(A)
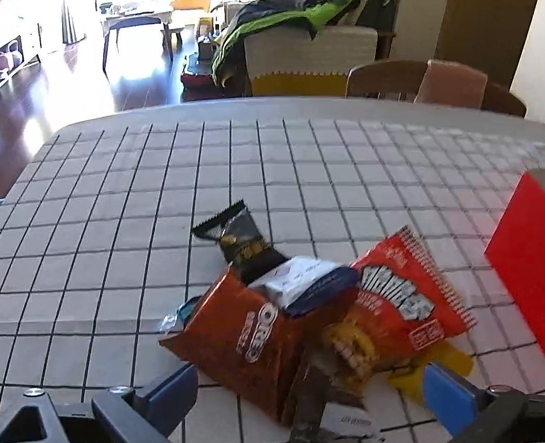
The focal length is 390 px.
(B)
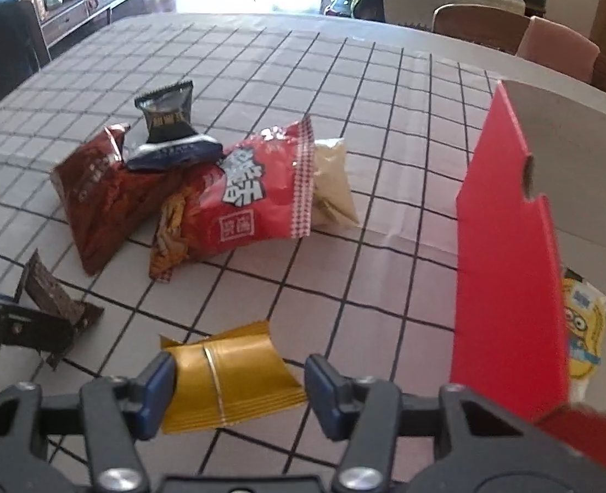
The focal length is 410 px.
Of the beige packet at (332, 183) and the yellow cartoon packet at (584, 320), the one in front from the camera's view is the yellow cartoon packet.
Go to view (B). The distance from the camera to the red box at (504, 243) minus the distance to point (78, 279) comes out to -2 inches.
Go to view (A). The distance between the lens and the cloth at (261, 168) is 19 inches.
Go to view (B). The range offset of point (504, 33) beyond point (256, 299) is 16 inches.
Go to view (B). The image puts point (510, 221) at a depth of 7 inches.
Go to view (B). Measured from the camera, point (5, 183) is 12 inches away.
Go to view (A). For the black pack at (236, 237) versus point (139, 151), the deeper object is point (139, 151).
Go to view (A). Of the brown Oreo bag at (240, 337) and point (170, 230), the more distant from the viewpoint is point (170, 230).
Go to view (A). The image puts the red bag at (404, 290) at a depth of 11 inches.
